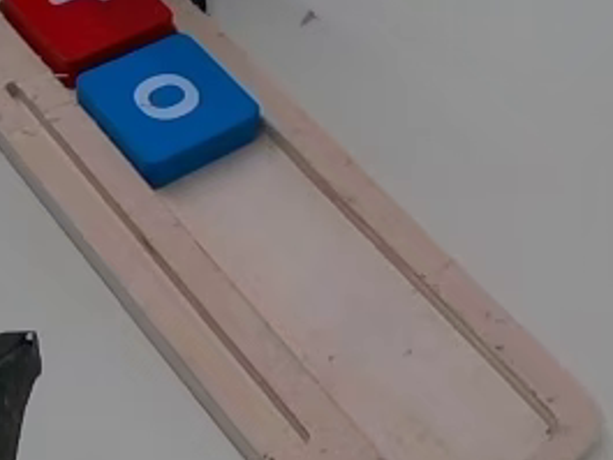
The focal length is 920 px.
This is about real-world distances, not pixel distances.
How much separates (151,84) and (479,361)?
0.093 meters

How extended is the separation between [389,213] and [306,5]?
2.63 inches

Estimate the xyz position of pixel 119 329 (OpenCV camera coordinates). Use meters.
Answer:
(-0.038, 0.020, 0.181)

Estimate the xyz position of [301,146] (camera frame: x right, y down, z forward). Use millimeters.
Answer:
(-1, -18, 204)

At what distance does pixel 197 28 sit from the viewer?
221mm

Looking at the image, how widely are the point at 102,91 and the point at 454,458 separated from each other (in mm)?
108

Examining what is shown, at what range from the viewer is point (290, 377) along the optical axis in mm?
172

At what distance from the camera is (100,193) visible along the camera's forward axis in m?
0.192

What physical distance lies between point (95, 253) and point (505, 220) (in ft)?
0.287

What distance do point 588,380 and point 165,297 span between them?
0.086 meters

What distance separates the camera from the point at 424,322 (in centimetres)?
18.4

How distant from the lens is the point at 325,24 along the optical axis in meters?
0.230

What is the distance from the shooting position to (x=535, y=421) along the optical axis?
17.3cm

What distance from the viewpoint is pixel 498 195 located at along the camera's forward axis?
0.204 metres

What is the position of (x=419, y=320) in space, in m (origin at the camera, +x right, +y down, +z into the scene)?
(0.023, 0.018, 0.184)

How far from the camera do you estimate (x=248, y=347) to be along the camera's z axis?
0.575ft

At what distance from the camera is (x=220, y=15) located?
0.751 feet

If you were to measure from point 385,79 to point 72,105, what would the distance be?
7.3cm
